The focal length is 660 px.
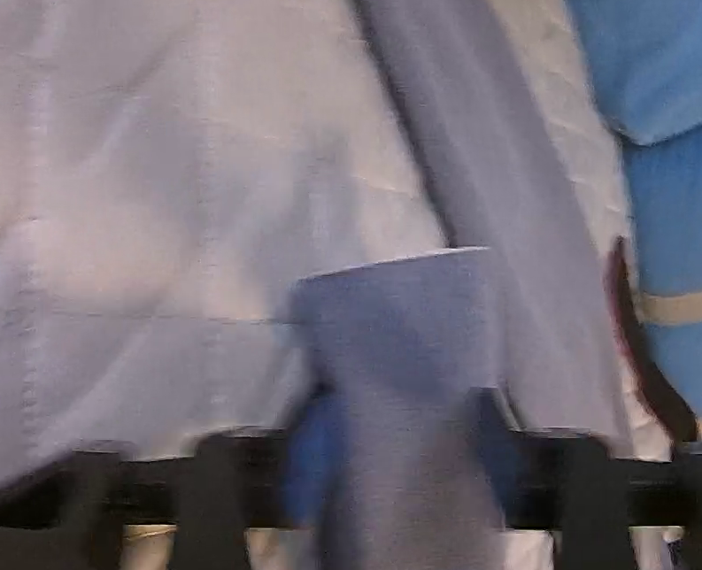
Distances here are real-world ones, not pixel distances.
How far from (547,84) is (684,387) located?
466 mm

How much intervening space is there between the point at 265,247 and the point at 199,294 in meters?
0.03

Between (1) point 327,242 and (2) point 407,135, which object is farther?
(2) point 407,135

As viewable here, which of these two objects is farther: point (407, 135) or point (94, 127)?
point (407, 135)

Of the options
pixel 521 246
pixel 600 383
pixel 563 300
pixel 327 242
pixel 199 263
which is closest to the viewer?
pixel 199 263

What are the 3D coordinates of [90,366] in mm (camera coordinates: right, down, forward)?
(-49, 15, 116)

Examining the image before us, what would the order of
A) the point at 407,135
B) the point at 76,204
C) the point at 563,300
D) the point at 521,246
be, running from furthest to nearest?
1. the point at 563,300
2. the point at 521,246
3. the point at 407,135
4. the point at 76,204

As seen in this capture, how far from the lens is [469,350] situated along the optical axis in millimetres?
153

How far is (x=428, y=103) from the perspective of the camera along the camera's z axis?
8.96 inches

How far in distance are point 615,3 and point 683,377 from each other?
44.8 cm

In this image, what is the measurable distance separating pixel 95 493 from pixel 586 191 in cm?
43.0

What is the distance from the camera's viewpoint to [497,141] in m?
0.28

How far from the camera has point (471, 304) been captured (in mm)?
154

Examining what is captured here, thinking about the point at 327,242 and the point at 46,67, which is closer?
the point at 46,67

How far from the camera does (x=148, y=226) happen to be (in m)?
0.13

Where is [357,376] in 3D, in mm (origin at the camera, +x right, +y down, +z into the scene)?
(1, 22, 158)

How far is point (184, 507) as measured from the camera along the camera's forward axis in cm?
8.2

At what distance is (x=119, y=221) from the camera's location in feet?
0.40

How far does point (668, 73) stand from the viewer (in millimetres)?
474

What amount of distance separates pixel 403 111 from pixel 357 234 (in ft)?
0.18

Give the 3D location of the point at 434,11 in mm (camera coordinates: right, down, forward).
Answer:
(31, -105, 237)

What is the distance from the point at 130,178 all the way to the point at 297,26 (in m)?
0.08

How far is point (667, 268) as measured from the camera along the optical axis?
61.1cm
